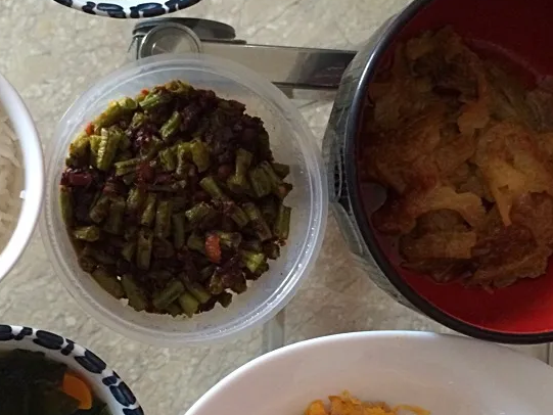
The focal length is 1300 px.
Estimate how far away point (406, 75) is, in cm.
49.9
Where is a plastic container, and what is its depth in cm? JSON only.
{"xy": [284, 151], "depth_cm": 53.0}
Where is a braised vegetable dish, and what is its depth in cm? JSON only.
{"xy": [175, 200], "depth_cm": 50.7}
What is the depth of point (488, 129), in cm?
50.1
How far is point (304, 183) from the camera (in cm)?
52.6
